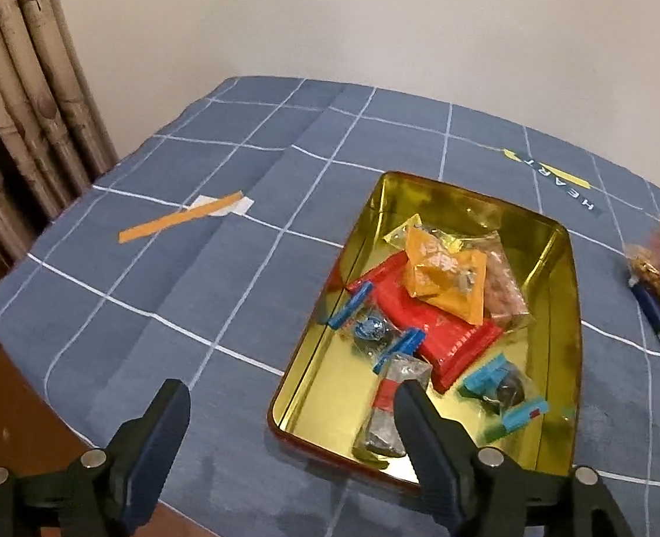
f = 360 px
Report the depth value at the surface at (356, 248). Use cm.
roughly 27.5 centimeters

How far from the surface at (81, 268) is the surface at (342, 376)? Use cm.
roughly 27.4 centimeters

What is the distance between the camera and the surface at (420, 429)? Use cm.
roughly 8.7 centimeters

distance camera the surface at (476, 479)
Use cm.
roughly 6.8 centimeters

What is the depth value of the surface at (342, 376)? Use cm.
roughly 23.4 centimeters

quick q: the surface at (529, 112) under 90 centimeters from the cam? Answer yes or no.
yes

